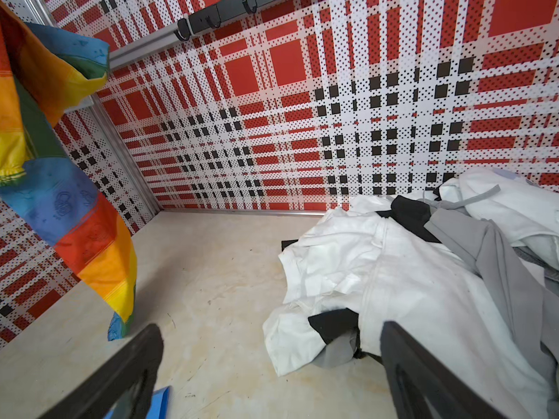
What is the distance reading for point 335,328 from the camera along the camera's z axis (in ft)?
0.971

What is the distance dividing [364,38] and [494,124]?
27.5 centimetres

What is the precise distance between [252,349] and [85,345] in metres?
0.364

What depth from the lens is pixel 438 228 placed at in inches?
13.22

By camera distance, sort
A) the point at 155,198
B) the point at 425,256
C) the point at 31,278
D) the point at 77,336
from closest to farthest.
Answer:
1. the point at 425,256
2. the point at 77,336
3. the point at 31,278
4. the point at 155,198

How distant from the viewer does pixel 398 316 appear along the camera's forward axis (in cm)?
25.0

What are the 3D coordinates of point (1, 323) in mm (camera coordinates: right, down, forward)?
(-707, 271, 578)

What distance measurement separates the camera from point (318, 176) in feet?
2.063

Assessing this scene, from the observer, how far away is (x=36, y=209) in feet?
1.043

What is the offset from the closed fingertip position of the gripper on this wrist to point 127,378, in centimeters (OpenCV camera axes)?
(-4.6, 0.3, -2.0)

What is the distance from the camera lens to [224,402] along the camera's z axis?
1.094 ft

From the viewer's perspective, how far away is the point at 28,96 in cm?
30.5

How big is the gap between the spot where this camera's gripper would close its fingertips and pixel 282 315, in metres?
0.312

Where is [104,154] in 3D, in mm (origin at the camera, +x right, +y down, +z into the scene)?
(-589, -173, 763)

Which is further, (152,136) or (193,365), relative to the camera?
(152,136)

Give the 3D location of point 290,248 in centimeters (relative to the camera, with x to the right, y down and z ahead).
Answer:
(2.4, 7.5, 49.6)

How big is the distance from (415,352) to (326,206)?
23.91 inches

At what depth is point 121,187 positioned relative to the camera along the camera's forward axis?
2.683 feet

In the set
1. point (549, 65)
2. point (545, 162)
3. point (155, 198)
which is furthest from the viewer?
point (155, 198)

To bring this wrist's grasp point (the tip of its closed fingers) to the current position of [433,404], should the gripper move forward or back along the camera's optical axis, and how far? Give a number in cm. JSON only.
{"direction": "back", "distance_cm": 2.9}

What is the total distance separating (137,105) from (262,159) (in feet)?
1.362

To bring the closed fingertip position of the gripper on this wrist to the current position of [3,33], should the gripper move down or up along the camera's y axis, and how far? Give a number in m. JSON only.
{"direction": "up", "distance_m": 0.247}

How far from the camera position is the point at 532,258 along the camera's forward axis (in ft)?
1.120

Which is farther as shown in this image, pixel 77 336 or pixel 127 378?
pixel 77 336

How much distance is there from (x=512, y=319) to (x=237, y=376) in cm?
34.4

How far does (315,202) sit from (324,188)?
0.054 metres

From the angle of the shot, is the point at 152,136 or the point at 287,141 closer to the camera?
the point at 287,141
